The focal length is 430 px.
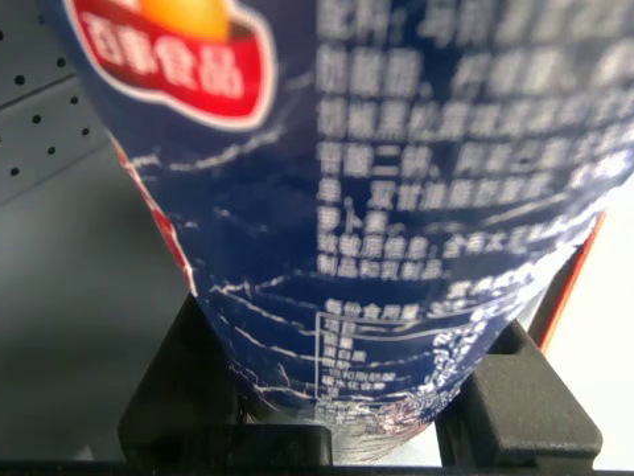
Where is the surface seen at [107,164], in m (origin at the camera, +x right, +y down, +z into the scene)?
(-0.144, -0.050, 0.290)

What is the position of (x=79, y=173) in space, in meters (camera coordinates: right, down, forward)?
(-0.157, -0.042, 0.278)

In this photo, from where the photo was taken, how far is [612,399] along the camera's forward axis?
0.383 metres

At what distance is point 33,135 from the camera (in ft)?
0.798

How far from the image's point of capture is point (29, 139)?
24.3cm

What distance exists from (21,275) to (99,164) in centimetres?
8.6

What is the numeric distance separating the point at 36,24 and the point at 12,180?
0.293ft

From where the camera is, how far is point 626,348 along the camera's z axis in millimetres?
411

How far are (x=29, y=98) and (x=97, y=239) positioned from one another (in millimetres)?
94

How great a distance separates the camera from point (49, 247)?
0.863ft

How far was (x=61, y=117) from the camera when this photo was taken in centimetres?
25.2

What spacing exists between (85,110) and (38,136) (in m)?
0.032

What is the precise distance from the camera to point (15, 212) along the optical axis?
253 mm

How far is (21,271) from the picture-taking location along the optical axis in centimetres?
25.2

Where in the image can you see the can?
[406,198]
